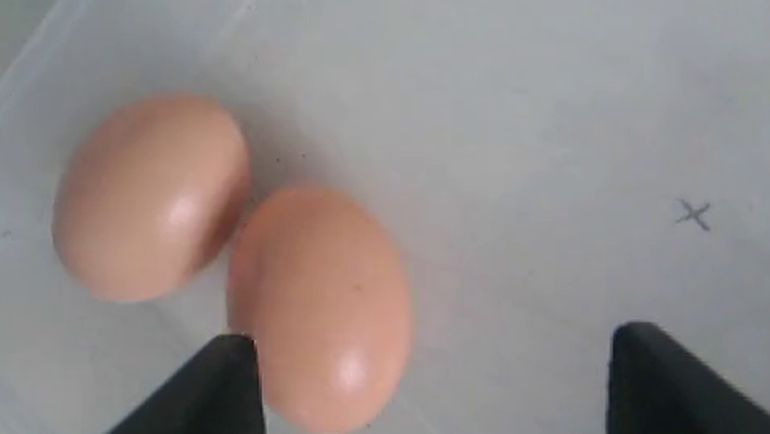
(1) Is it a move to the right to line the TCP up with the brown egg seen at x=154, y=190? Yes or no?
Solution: No
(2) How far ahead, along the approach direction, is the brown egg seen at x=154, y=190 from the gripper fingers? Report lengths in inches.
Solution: About 2.9 inches.
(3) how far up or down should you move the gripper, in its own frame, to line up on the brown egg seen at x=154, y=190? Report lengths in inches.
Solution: 0.1 inches up.
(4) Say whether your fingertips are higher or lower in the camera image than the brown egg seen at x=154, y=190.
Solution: Lower.
